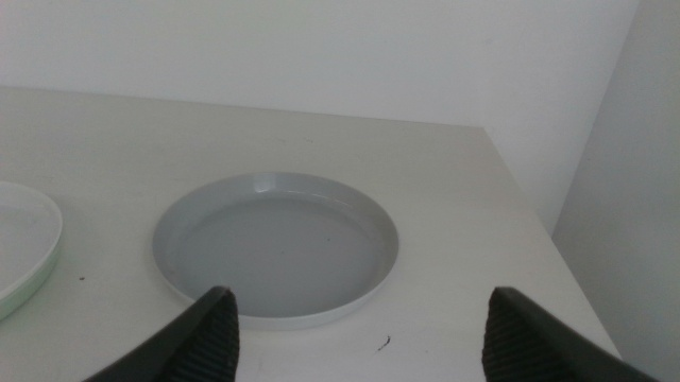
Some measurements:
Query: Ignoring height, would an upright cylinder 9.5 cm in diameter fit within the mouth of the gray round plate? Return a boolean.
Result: True
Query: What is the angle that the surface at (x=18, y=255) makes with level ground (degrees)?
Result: About 0 degrees
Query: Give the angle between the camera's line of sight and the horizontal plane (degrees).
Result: About 31 degrees
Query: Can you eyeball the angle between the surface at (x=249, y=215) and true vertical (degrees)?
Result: About 90 degrees
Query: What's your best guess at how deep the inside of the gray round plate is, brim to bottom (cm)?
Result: About 1.7 cm
